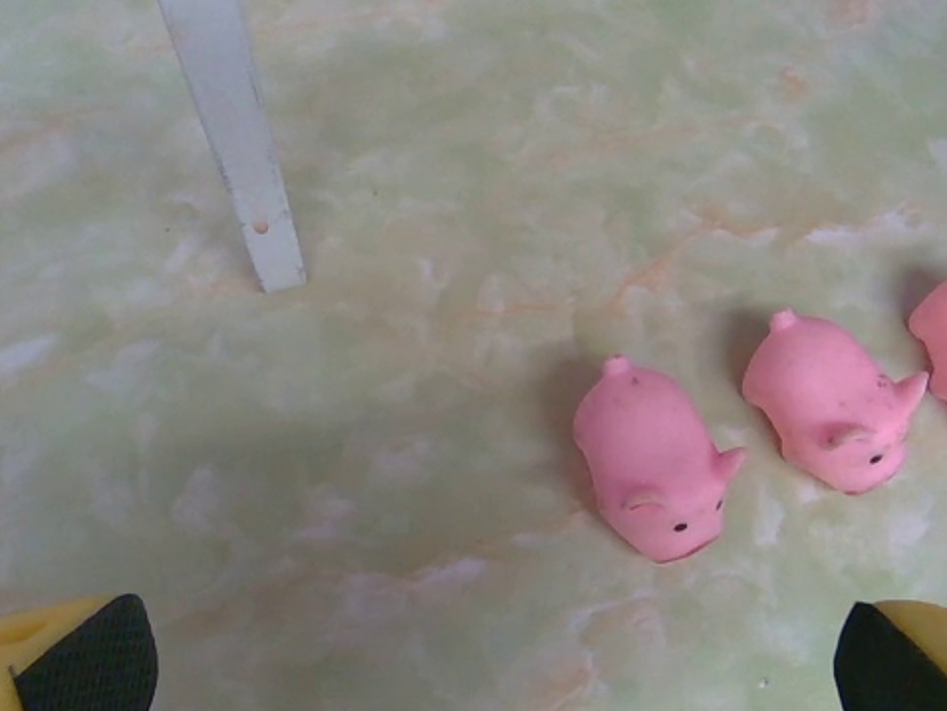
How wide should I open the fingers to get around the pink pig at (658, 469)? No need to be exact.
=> About 44 mm
